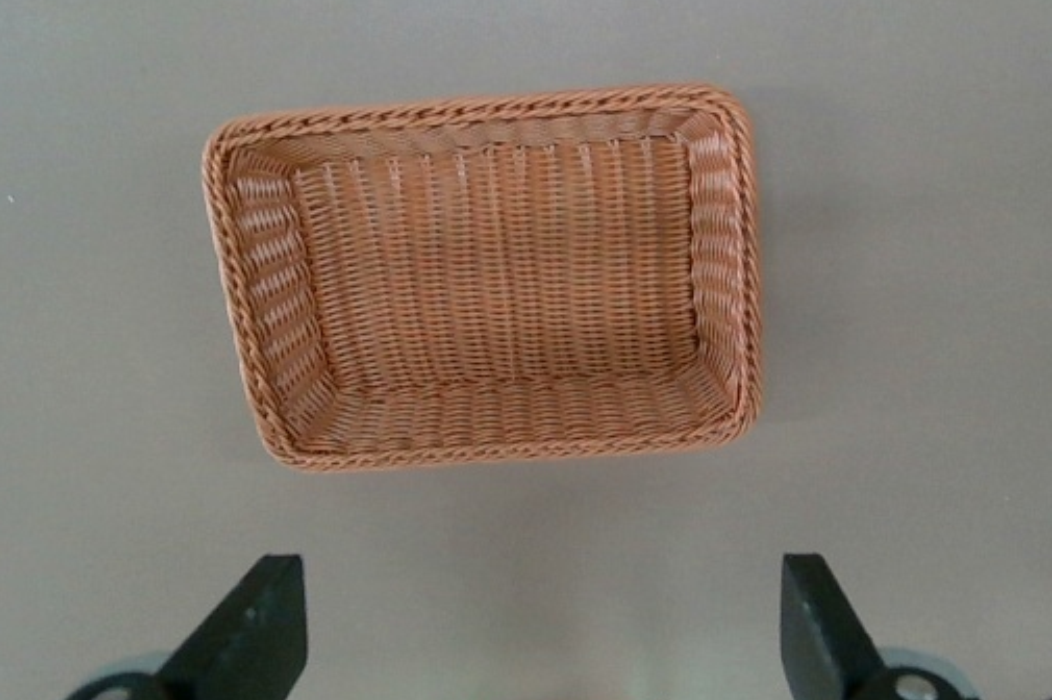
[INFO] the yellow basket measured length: 34.0 cm
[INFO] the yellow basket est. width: 24.0 cm
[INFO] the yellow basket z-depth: 57.9 cm
